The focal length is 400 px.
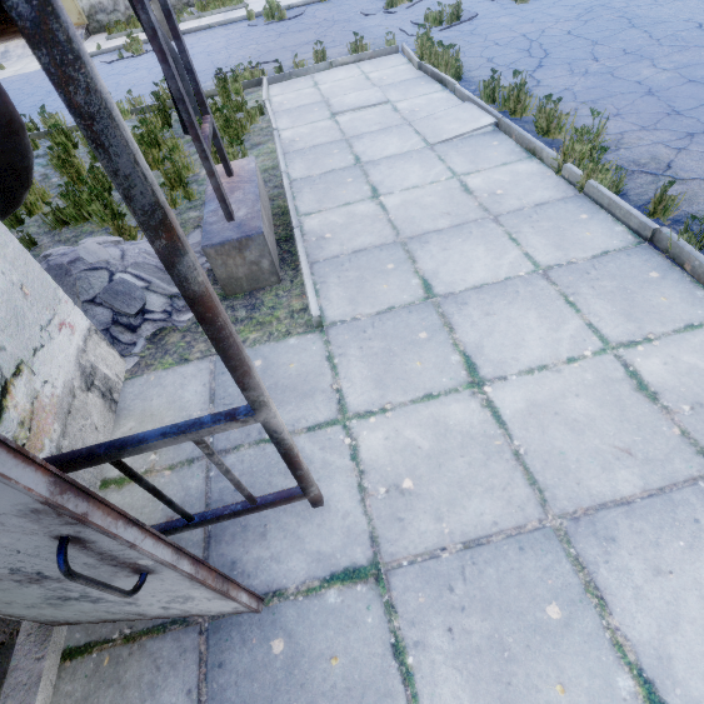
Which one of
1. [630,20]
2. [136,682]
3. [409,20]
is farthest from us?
[409,20]

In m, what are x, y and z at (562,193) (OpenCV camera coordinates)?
(2.27, -1.71, 4.36)

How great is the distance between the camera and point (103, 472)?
9.46 ft

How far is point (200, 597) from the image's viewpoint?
68.4 inches

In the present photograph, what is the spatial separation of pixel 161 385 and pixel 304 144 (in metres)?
4.70

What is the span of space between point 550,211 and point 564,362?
79.9 inches

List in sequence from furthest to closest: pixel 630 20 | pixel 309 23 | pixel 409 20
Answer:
pixel 309 23 > pixel 409 20 > pixel 630 20

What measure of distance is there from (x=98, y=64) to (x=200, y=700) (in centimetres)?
1805

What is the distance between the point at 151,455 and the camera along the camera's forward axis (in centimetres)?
291

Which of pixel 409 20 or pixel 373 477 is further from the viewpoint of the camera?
pixel 409 20

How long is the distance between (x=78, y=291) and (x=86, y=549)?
10.9ft

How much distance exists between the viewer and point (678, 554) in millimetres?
2019

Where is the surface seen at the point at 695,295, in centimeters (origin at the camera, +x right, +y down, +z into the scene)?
(268, -44, 313)

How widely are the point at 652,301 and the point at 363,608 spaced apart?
3.08 m

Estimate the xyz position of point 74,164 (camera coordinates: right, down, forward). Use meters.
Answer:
(-4.67, -3.15, 6.82)

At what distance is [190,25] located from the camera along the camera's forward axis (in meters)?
16.1

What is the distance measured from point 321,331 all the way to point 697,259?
3075 millimetres

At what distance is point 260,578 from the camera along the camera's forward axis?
225 centimetres

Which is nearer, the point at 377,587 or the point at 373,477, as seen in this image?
the point at 377,587

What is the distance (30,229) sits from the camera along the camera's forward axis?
229 inches

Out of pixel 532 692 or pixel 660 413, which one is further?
pixel 660 413

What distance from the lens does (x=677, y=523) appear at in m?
2.11

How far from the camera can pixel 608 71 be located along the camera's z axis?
641 centimetres
